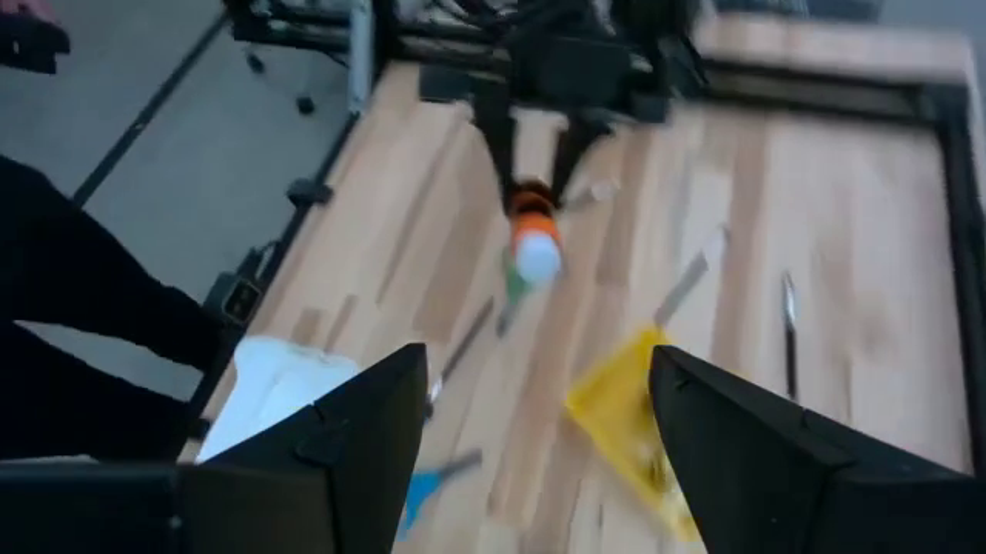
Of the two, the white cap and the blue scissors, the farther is the blue scissors.
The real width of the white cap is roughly 30 mm.
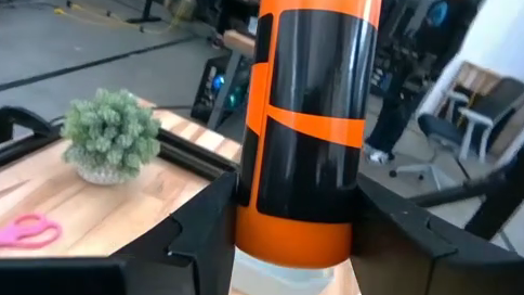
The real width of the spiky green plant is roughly 134 mm.
